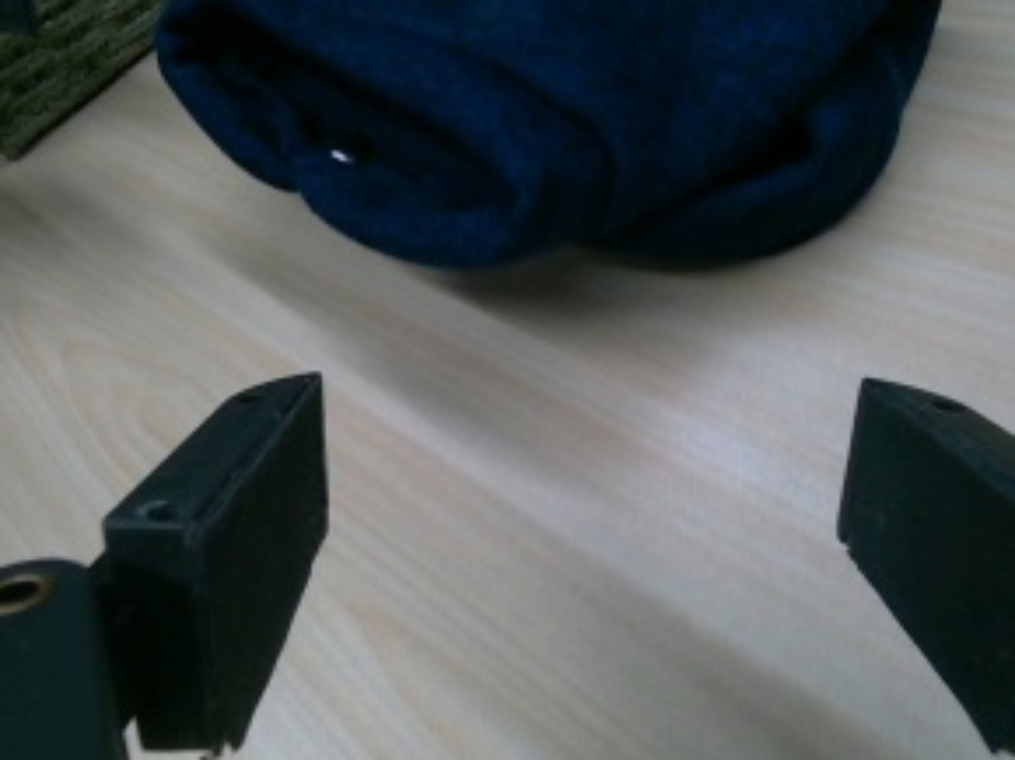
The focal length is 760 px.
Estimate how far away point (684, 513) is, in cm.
16.0
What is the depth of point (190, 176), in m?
0.292
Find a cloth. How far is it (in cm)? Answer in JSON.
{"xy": [519, 99], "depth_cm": 16.2}
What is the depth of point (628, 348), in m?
0.187
